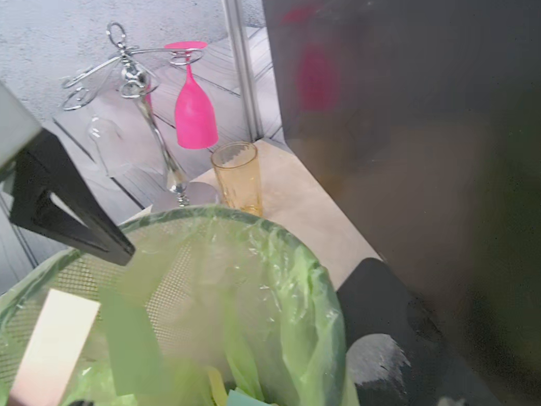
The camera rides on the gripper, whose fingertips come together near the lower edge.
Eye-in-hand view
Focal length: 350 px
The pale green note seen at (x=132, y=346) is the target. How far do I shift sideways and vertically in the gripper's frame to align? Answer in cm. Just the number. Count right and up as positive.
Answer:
[-10.7, -12.4]
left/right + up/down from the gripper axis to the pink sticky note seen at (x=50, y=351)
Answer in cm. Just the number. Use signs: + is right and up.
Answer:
[-9.3, -3.1]
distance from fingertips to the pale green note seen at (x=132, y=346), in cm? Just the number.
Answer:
20.9
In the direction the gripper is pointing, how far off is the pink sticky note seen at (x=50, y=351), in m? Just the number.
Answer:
0.042
